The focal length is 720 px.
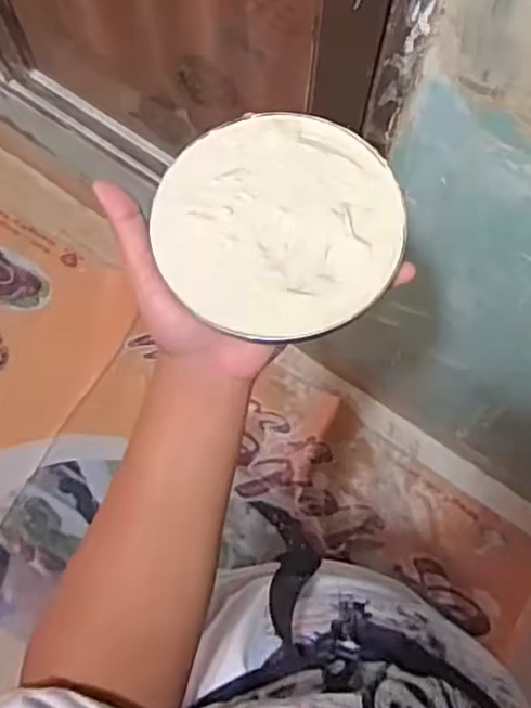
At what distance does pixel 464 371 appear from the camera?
3.638ft

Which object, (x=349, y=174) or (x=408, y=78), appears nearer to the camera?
(x=349, y=174)

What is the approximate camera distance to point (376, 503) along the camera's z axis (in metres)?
1.46

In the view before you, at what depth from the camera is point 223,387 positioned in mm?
440

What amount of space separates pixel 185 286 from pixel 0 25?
932mm

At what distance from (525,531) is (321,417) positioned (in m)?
0.45

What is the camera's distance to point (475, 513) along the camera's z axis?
1.48m

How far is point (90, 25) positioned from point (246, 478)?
0.94m

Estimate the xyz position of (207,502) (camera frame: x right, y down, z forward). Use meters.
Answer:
(-0.034, 0.085, 0.460)

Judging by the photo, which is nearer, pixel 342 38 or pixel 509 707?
pixel 509 707

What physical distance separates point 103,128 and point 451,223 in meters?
0.73

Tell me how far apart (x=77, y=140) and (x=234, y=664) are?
1.08 meters

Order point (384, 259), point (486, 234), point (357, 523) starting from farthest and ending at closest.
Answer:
point (357, 523) → point (486, 234) → point (384, 259)

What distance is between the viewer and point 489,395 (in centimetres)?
111.9

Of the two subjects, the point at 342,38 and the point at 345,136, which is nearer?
the point at 345,136

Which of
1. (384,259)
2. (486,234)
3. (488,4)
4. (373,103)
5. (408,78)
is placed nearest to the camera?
(384,259)

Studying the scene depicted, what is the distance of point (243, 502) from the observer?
58.76 inches

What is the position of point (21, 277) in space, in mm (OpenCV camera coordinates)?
(-530, -176, 1588)

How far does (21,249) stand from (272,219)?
1.30 m

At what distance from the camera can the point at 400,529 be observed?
1.47 metres

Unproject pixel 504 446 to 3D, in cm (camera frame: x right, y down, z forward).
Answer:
(46.7, 16.9, 143.8)

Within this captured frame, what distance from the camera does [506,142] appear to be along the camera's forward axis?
2.003ft

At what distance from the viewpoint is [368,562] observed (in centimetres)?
144.4
